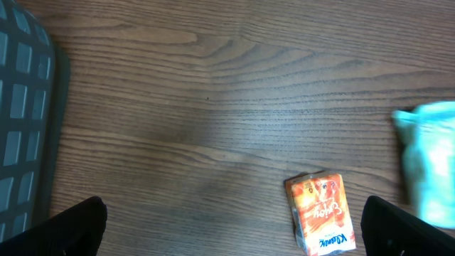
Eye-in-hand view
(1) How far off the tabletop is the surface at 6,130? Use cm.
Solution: Approximately 8.2 cm.
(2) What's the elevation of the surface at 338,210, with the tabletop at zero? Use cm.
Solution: Approximately 3.2 cm.
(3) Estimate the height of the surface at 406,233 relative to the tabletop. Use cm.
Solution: Approximately 18.3 cm.
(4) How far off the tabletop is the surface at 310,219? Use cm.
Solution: Approximately 3.2 cm.
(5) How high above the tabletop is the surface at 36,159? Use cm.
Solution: Approximately 4.4 cm.
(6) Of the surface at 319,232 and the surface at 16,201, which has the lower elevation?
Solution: The surface at 319,232.
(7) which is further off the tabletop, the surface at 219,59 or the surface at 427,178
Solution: The surface at 427,178.
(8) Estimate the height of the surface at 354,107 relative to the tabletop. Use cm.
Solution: Approximately 0.0 cm.
